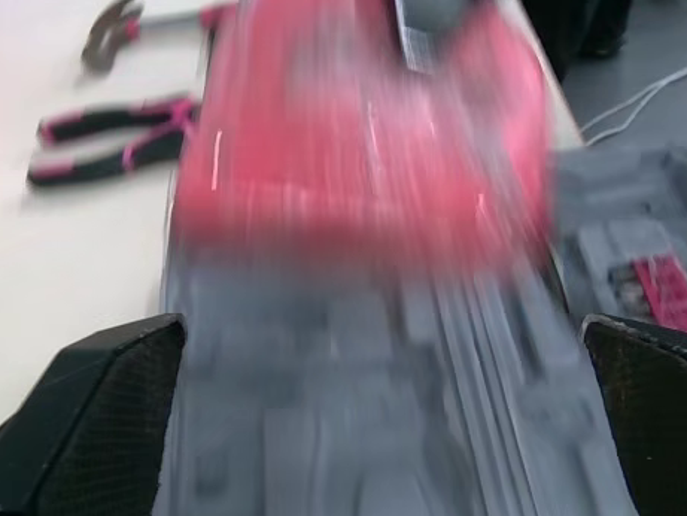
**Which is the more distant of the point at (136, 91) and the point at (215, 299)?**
The point at (136, 91) is the more distant one.

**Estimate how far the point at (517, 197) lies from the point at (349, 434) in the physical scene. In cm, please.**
~14.8 centimetres

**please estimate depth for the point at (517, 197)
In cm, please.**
Close to 9.8 centimetres.

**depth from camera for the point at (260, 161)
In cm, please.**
Around 9.7 centimetres.

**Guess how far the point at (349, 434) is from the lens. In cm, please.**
Estimated at 22.1 centimetres.

